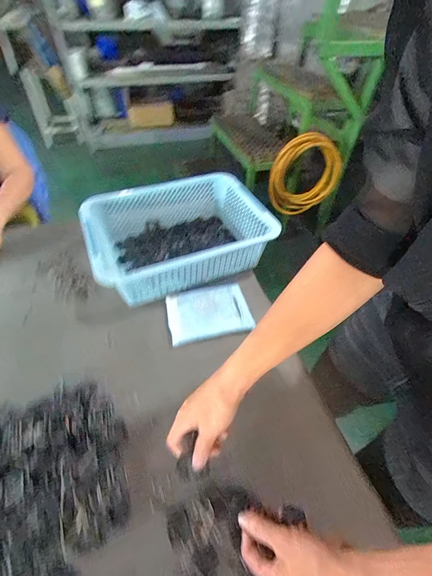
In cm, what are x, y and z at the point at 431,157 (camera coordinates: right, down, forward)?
(15.1, -9.1, 19.3)

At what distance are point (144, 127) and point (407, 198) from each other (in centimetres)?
279.0

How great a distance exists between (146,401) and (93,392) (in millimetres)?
89

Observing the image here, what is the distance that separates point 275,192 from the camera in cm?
148.3

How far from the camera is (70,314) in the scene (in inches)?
23.85

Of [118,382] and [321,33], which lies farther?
[321,33]

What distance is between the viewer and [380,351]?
43.7 cm

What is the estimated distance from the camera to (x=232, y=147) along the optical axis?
8.435ft

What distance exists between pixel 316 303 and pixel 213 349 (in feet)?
0.902

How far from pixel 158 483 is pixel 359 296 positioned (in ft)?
1.207

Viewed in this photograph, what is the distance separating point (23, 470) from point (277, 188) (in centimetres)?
146.0

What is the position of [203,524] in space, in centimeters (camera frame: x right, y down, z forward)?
(-1.6, 31.1, 36.2)

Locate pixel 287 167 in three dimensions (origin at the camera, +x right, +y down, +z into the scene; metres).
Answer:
(0.358, -0.602, 1.380)

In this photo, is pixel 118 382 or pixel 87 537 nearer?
pixel 87 537

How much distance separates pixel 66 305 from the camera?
2.001 ft

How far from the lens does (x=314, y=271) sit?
306 millimetres

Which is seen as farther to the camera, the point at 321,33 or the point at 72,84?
the point at 72,84

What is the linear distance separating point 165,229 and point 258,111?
80.53 inches

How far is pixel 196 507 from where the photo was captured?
0.375m

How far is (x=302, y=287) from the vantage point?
30.6cm

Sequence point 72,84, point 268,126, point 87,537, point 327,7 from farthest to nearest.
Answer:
point 268,126
point 72,84
point 327,7
point 87,537

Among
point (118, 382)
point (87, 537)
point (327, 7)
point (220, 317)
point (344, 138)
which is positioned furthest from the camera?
point (344, 138)

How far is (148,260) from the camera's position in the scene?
688mm
